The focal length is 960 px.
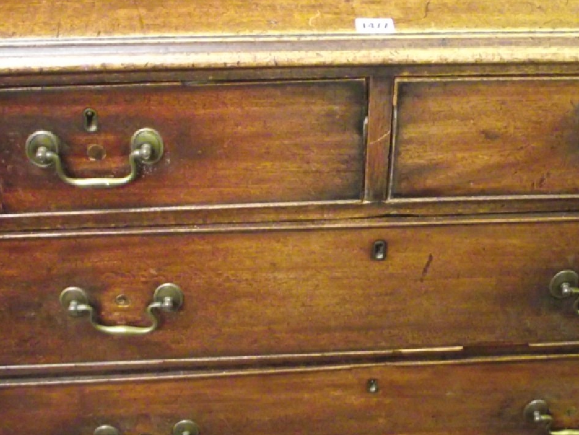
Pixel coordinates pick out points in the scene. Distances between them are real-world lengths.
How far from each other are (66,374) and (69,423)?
0.07 meters

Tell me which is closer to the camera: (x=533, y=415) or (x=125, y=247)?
(x=125, y=247)

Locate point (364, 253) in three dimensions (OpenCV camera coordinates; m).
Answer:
(0.08, 0.04, 0.97)

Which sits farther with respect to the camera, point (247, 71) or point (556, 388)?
point (556, 388)

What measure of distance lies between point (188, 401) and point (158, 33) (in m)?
0.45

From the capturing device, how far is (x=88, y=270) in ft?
3.18

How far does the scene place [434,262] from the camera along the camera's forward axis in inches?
38.7

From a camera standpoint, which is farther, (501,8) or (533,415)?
(533,415)

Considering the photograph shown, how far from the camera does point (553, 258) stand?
0.99 metres

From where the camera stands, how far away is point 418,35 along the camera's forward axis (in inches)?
32.8

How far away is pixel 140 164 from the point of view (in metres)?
0.89

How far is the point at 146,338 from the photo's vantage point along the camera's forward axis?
1.03m

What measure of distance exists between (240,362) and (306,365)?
0.07 m

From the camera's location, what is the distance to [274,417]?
111cm

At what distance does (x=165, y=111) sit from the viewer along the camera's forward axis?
2.83 ft

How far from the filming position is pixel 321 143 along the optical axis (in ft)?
2.92

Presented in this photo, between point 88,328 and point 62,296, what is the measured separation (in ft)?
0.16

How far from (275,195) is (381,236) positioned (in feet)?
0.39

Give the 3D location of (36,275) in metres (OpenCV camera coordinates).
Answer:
(-0.25, 0.06, 0.97)

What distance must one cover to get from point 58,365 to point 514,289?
0.50m

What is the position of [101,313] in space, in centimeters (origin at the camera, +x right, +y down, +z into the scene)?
(-19, 10, 100)
